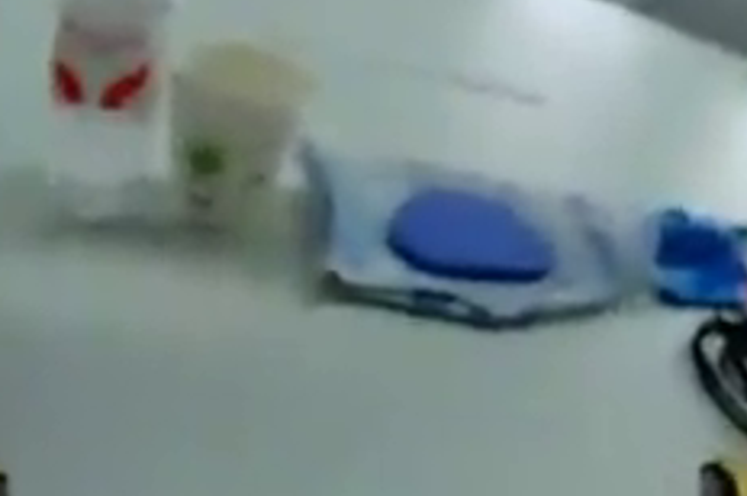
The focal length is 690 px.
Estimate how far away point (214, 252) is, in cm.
33.9
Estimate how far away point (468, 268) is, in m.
0.373
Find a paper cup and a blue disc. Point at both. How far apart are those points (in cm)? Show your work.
Paper cup: pixel (243, 95), depth ≈ 30.8 cm
Blue disc: pixel (455, 233), depth ≈ 39.4 cm
Gap in the image plane ≈ 13.2 cm
Depth gap = 39.4 − 30.8 = 8.6 cm
Straight-line distance = √(gap in the image plane² + depth gap²) = √(13.2² + 8.6²) = 15.8 cm
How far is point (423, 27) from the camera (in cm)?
74.6
